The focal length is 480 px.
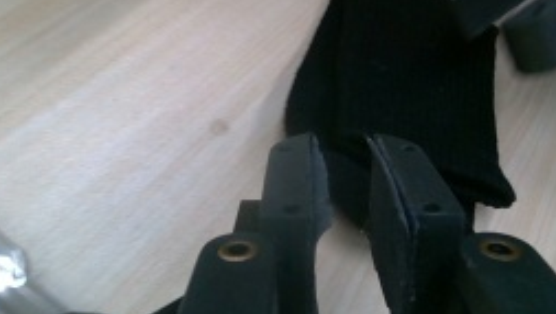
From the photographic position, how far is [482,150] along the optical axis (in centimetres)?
18.4

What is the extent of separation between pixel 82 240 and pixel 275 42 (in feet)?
0.319

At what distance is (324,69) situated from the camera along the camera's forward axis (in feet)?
0.581

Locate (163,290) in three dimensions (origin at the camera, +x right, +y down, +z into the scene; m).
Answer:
(-0.030, 0.035, 0.128)

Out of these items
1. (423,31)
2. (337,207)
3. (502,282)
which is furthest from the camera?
(423,31)

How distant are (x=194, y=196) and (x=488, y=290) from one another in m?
0.096

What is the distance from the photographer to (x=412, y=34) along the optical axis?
7.90 inches

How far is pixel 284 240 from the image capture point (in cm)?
7.6

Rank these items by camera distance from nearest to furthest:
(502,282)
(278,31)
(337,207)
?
(502,282), (337,207), (278,31)

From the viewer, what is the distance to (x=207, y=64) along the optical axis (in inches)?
6.46

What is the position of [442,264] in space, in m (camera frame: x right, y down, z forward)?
(0.026, 0.017, 0.074)

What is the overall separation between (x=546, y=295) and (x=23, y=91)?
13.7cm

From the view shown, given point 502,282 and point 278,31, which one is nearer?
point 502,282

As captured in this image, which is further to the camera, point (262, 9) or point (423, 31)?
point (423, 31)

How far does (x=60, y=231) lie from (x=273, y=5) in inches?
4.49

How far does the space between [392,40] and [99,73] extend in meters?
0.114

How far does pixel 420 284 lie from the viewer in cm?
7.5

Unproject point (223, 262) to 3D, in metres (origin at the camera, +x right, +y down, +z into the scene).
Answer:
(-0.008, 0.015, 0.069)

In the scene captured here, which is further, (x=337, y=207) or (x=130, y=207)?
(x=337, y=207)

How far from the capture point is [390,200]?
85 mm

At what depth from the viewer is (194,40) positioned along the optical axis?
6.55 inches

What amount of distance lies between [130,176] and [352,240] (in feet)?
0.231

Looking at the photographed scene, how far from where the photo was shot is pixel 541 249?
0.183 meters
